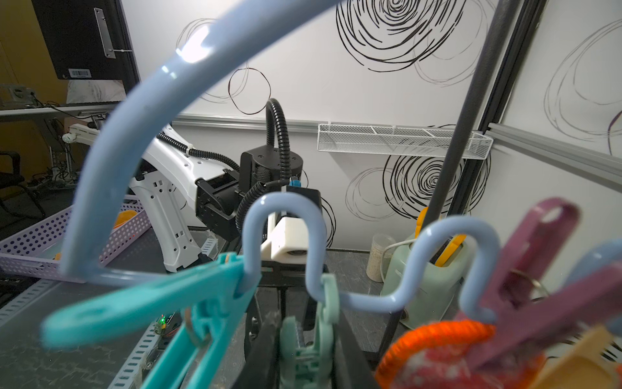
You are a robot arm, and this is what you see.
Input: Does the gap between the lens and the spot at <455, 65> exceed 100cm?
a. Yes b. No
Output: b
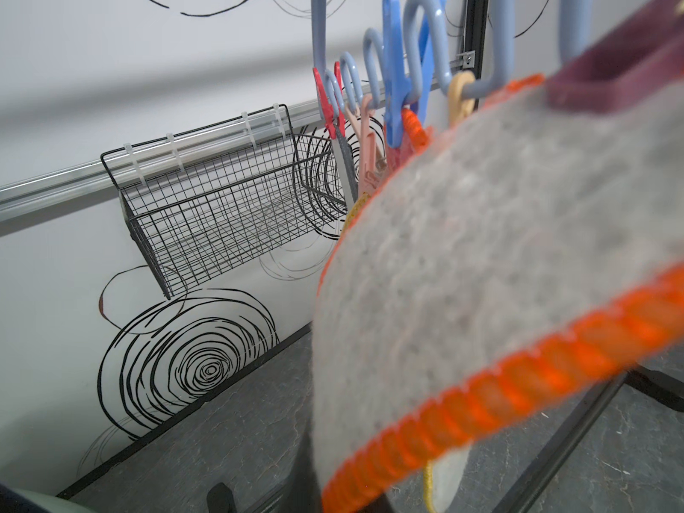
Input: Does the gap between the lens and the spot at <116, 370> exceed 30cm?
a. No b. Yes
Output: b
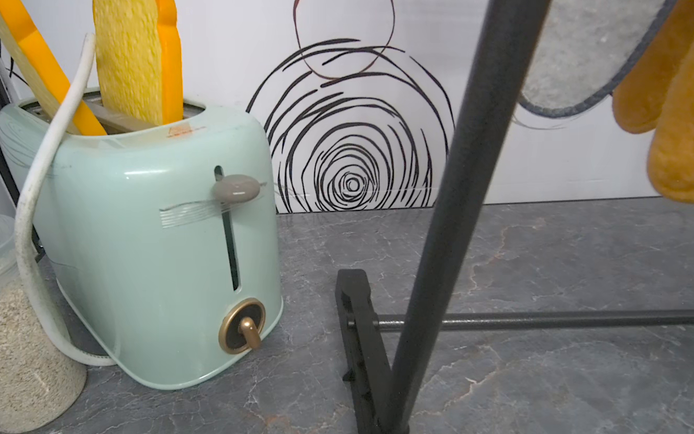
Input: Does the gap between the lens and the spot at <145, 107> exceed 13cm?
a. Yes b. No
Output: a
